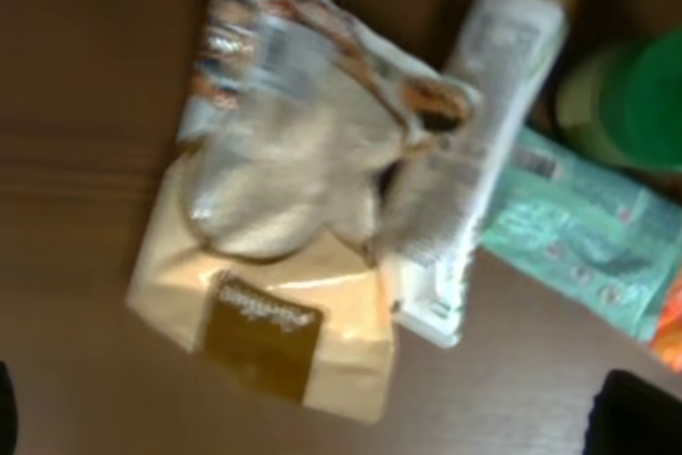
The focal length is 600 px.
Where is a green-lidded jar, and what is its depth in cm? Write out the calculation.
Position in the image: (668, 101)
Endpoints: (667, 35), (667, 171)
Apparent span = 171 - 35 = 136 px
True span ≈ 6.0 cm
Distance from the camera = focal length × true span / apparent span = 600 × 6.0 / 136 = 26.5 cm
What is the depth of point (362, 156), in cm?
30.4
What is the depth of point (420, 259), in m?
0.32
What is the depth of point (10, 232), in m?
0.37
